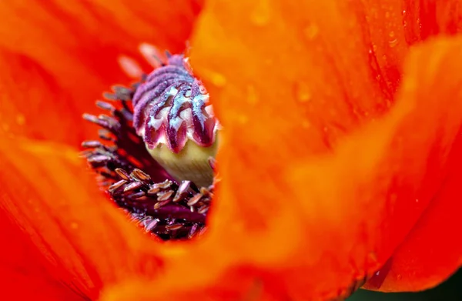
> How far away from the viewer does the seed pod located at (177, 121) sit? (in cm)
20.5 cm.
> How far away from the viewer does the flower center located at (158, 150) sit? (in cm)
21.0 cm.
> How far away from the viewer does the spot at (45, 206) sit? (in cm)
15.5 cm.
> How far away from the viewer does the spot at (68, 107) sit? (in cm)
23.5 cm.
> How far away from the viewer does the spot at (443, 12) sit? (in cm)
16.9 cm.
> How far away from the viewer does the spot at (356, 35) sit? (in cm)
15.8 cm.
